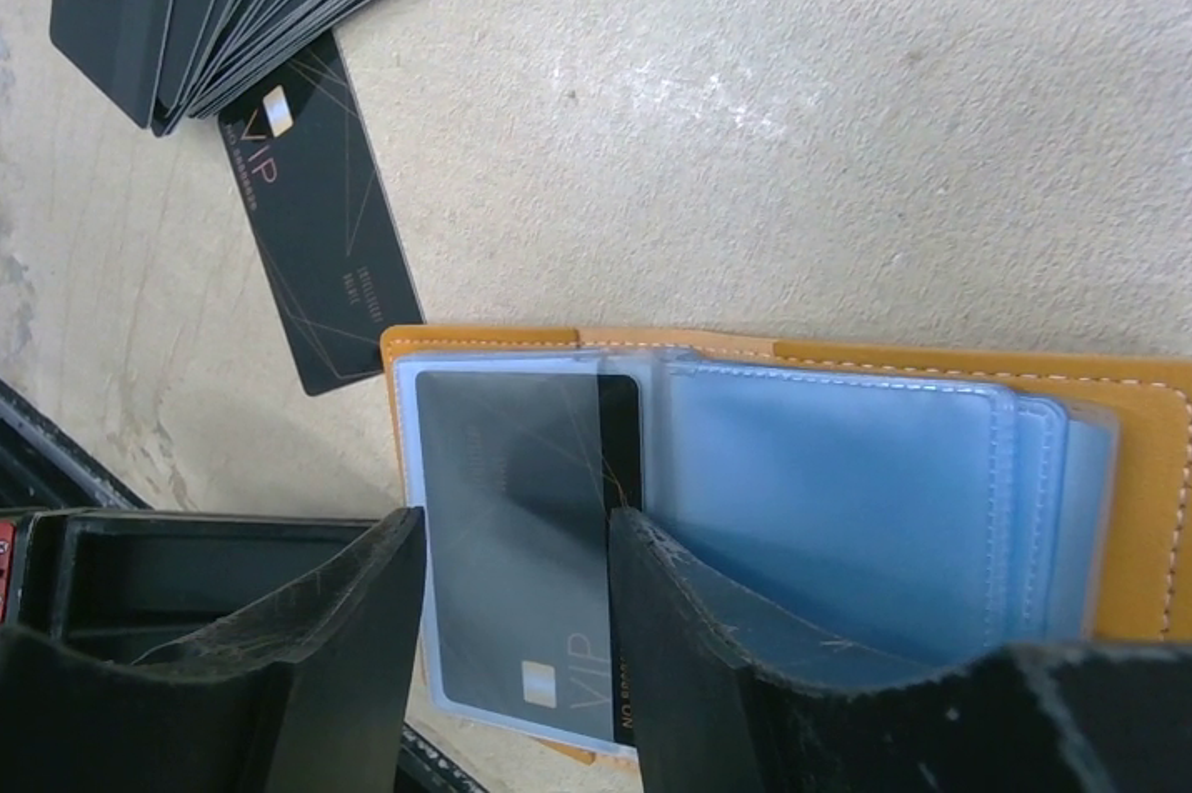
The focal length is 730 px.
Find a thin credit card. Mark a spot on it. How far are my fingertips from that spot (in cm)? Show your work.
Where the fingertips would meet: at (514, 531), depth: about 14.8 cm
Thin credit card: at (305, 172), depth: about 19.2 cm
Forward = object depth - fingertip depth = 19.2 - 14.8 = 4.4 cm
Right of the fingertips: about -5.6 cm
Down from the fingertips: about -8.7 cm
Distance = sqrt(forward^2 + right^2 + down^2) = sqrt(4.4^2 + (-5.6)^2 + (-8.7)^2) = 11.2 cm
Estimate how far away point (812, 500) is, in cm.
12.1
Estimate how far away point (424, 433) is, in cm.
16.7
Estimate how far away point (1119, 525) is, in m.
0.104
